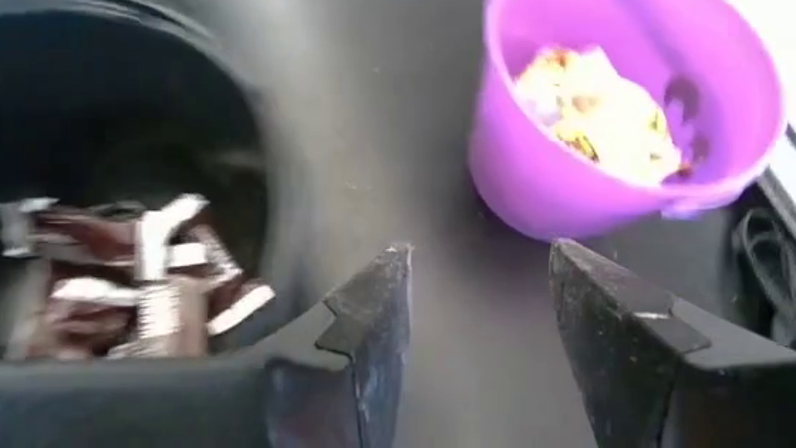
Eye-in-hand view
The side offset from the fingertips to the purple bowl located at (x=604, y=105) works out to 78 mm right.
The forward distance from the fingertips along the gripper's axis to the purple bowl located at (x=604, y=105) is 143 mm.
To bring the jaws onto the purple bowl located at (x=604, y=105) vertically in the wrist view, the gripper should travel 12 mm up.
